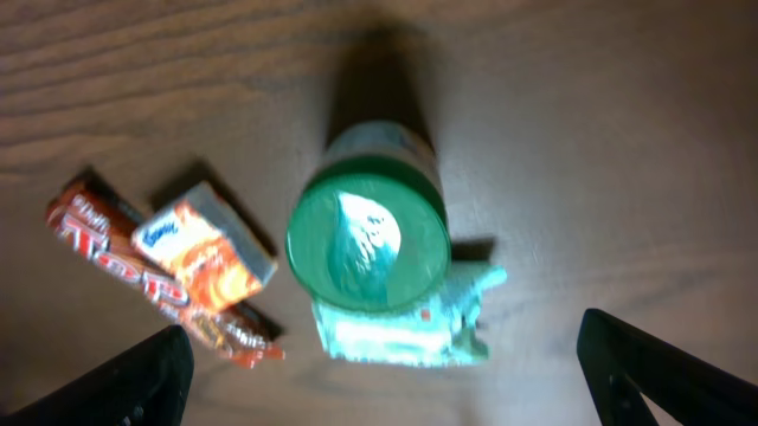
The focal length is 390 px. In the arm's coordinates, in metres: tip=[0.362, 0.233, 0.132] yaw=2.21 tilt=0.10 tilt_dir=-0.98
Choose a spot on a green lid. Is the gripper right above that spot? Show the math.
Green lid: at (367, 232)
Going straight down, the gripper lands at: (391, 240)
Error right in the picture ≈ -0.010 m
Error up in the picture ≈ 0.004 m
Picture right, in the arm's axes = (cos(yaw), sin(yaw)) = (cos(2.21), sin(2.21)) = (-0.597, 0.803)
Picture up, in the arm's axes = (-sin(yaw), cos(yaw)) = (-0.803, -0.597)
Move = error right · picture right + error up · picture up = -0.010 · (-0.597, 0.803) + 0.004 · (-0.803, -0.597) = (0.003, -0.010) m
New position = tip + move = (0.362, 0.233) + (0.003, -0.010) = (0.365, 0.223) m
Length of the move = √(0.003² + (-0.010)²) = 0.010 m
Lined up (within 0.02 m)? 0.010 < 0.02, so yes
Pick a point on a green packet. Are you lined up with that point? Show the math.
Green packet: at (424, 336)
Going straight down, the gripper lands at: (391, 240)
Error right in the picture ≈ 0.018 m
Error up in the picture ≈ -0.093 m
Picture right, in the arm's axes = (cos(yaw), sin(yaw)) = (cos(2.21), sin(2.21)) = (-0.597, 0.803)
Picture up, in the arm's axes = (-sin(yaw), cos(yaw)) = (-0.803, -0.597)
Move = error right · picture right + error up · picture up = 0.018 · (-0.597, 0.803) + (-0.093) · (-0.803, -0.597) = (0.064, 0.070) m
New position = tip + move = (0.362, 0.233) + (0.064, 0.070) = (0.426, 0.303) m
Length of the move = √(0.064² + 0.070²) = 0.095 m
Lined up (within 0.02 m)? 0.095 ≥ 0.02, so no
